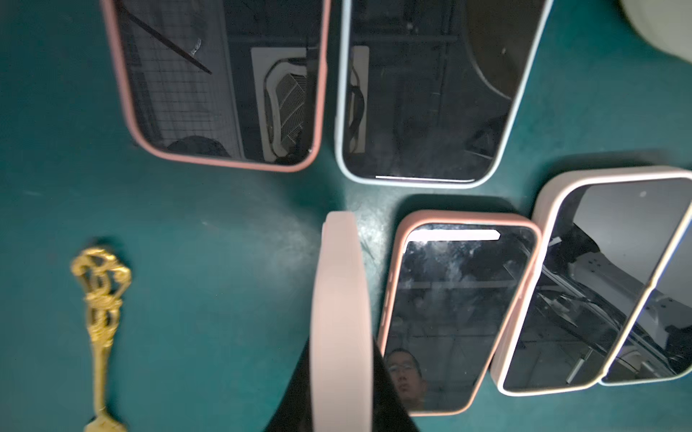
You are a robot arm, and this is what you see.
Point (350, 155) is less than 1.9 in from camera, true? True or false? False.
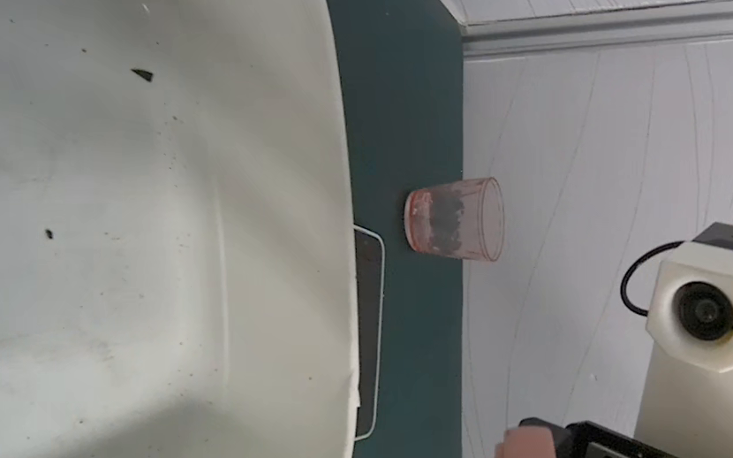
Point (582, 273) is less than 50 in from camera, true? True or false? True.
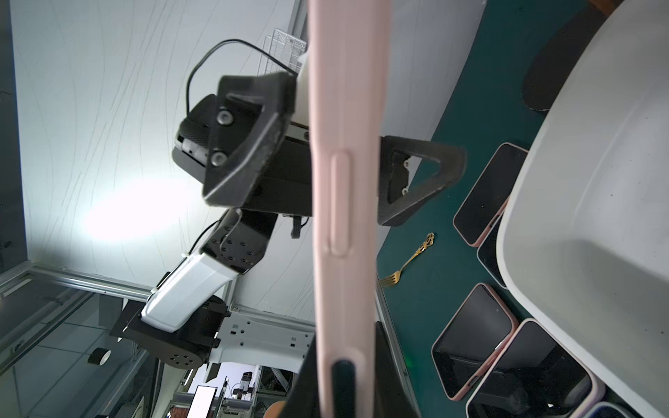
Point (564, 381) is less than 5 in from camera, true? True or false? False.
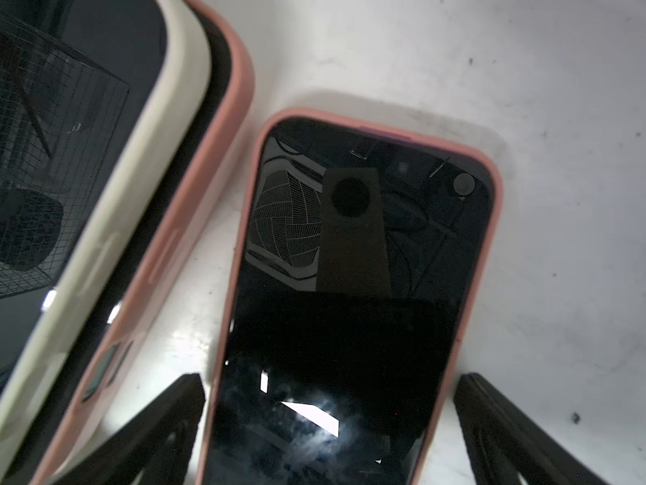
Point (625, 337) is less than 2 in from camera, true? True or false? False.
